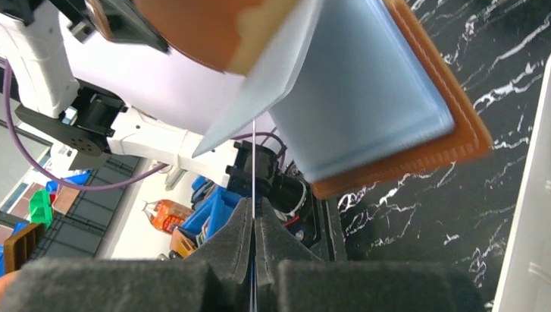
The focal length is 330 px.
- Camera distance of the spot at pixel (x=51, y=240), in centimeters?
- 201.4 cm.
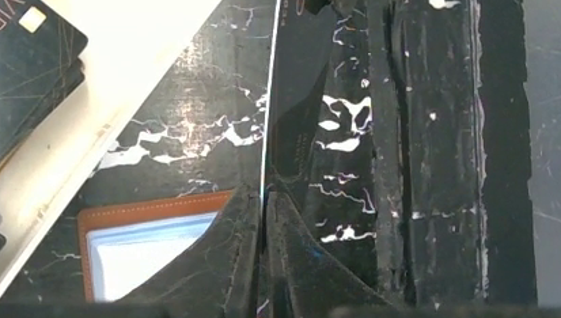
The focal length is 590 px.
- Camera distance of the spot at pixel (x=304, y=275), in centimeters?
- 9.0 cm.
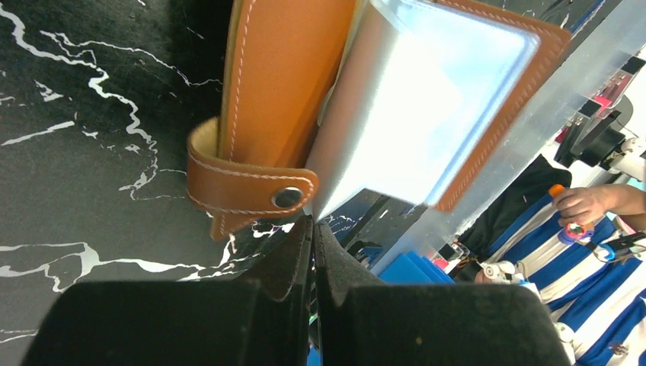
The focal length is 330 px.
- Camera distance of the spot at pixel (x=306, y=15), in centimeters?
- 9.7 cm.
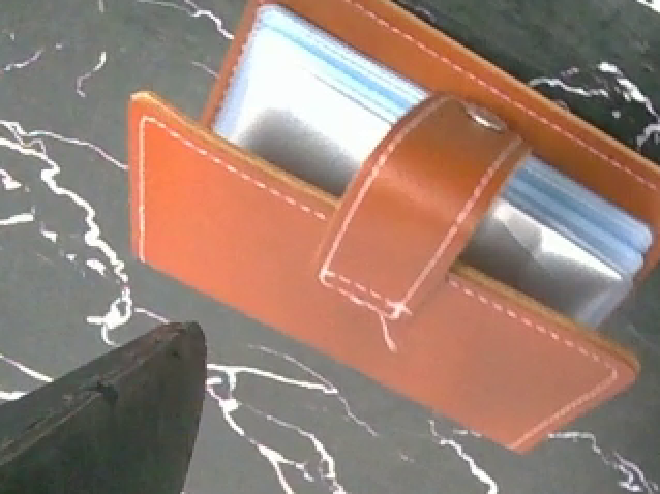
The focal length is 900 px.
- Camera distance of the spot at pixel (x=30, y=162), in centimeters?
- 23.3 cm.
